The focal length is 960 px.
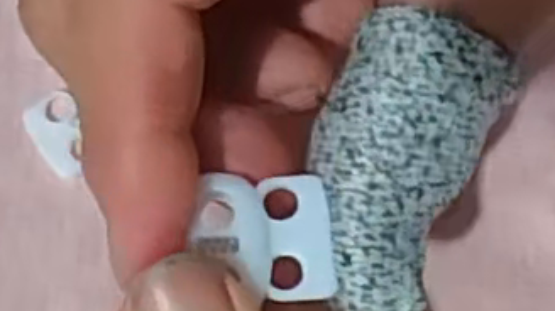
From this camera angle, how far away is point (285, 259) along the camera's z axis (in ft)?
0.457

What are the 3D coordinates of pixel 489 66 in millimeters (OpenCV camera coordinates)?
(29, -12, 137)

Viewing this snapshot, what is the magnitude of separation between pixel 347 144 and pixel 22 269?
0.279ft

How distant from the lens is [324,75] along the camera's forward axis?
0.160 m

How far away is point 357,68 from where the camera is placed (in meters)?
0.140

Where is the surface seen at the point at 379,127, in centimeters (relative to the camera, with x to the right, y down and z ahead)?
(1.4, -0.4, 13.4)

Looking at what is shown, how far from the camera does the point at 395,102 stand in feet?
0.443

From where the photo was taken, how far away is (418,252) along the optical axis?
13.8cm

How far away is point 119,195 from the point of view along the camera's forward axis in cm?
12.9

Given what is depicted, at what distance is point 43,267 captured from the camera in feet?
0.621

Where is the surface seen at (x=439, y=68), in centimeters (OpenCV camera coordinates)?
(2.2, -1.2, 13.7)

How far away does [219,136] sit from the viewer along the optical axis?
0.476ft

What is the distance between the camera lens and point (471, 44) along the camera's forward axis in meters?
0.136
